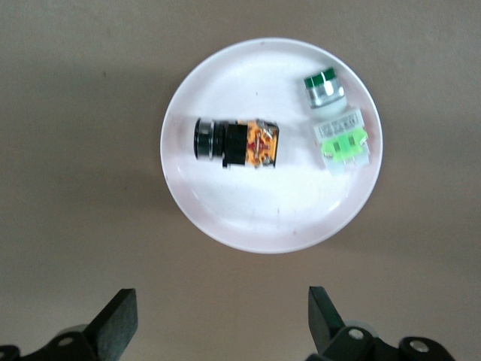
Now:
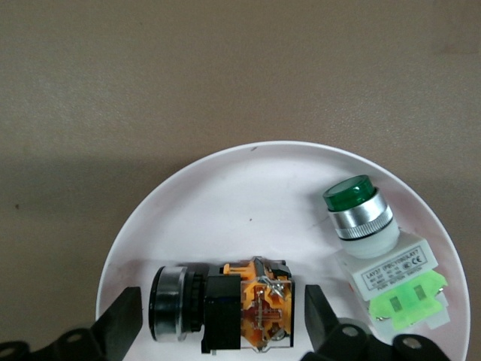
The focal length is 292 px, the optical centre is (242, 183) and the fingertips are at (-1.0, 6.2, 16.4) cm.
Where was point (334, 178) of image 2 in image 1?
[313, 69]
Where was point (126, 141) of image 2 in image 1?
[177, 32]
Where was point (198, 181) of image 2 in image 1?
[224, 65]
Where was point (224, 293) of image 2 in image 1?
[238, 132]
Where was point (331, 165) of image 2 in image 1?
[312, 59]
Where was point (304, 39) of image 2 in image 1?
out of view
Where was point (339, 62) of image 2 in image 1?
out of view
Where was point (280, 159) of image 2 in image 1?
[279, 52]
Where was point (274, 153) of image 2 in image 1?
[275, 48]
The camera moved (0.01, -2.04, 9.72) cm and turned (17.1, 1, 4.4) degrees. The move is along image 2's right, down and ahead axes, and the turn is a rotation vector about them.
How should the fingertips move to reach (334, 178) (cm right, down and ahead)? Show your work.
Match in image 1: (313, 69)
Lens distortion: small
Without the rotation = (313, 69) rotated by (-17.1, -1, -4.4) degrees = (298, 157)
Disparity in x = 298 - 334 = -36 px
Pixels from centre = 298 - 242 = 56 px
Depth = (focal length · move right - pixels from centre · move ahead) / disparity = (292 · 0.01 - 56 · 9.72) / (-36) = (2.92 - 544.32) / (-36) = -541.4 / (-36) = 15.0 cm
Right of the camera = (x - centre x) · depth / focal length = (334 - 242) · 15.0 / 292 = 4.7 cm
Down from the camera = (y - centre y) · depth / focal length = (178 - 183) · 15.0 / 292 = -0.3 cm
From the fingertips = (right, down, depth) - fingertips = (4.7, -0.3, 15.0) - (-1.0, 6.2, 16.4) = (5.7, -6.5, -1.4) cm
Would closing now pinch that exact spot? no
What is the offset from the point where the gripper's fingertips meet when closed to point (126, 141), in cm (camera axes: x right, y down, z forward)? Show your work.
Match in image 1: (177, 32)
Lens distortion: small
Without the rotation = (177, 32) rotated by (-17.1, -1, -4.4) degrees = (171, 135)
Disparity in x = 171 - 126 = 45 px
Pixels from centre = 171 - 242 = -71 px
Depth = (focal length · move right - pixels from centre · move ahead) / disparity = (292 · 0.01 - (-71) · 9.72) / 45 = (2.92 - (-690.12)) / 45 = 693.04 / 45 = 15.4 cm
Right of the camera = (x - centre x) · depth / focal length = (126 - 242) · 15.4 / 292 = -6.1 cm
Down from the camera = (y - centre y) · depth / focal length = (141 - 183) · 15.4 / 292 = -2.2 cm
From the fingertips = (right, down, depth) - fingertips = (-6.1, -2.2, 15.4) - (-1.0, 6.2, 16.4) = (-5.1, -8.4, -1.0) cm
Would closing now pinch that exact spot? no
